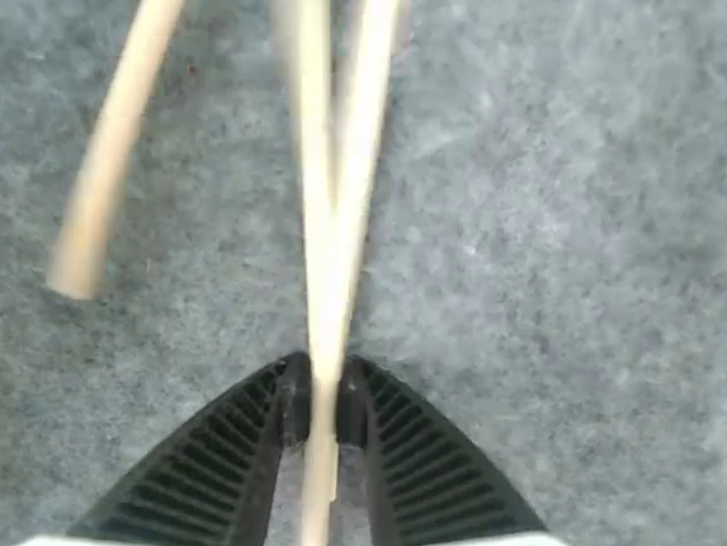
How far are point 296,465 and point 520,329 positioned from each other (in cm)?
5.6

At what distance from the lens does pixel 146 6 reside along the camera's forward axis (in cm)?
10.2

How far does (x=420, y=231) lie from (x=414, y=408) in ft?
0.11

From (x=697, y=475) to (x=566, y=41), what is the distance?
0.10 meters

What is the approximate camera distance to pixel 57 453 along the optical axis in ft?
0.41

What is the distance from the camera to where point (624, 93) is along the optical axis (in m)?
0.11

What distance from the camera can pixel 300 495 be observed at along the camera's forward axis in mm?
127

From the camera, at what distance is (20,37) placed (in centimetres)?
10.5

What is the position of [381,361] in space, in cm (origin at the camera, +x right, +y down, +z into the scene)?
(0.4, 1.9, 12.0)

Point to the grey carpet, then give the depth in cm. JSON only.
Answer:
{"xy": [579, 229], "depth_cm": 11.4}

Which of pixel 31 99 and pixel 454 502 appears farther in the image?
pixel 31 99

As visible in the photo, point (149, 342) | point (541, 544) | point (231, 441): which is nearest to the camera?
point (541, 544)

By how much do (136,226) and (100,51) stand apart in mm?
32

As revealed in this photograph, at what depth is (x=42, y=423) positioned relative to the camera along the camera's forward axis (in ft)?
0.40

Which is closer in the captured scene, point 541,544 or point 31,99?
point 541,544

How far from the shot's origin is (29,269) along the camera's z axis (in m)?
0.12

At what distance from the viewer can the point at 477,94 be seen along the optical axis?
0.11m

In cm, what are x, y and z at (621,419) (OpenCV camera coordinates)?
(5.6, 3.2, 12.5)

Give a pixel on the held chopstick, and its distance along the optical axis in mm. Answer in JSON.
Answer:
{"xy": [320, 268], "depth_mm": 112}
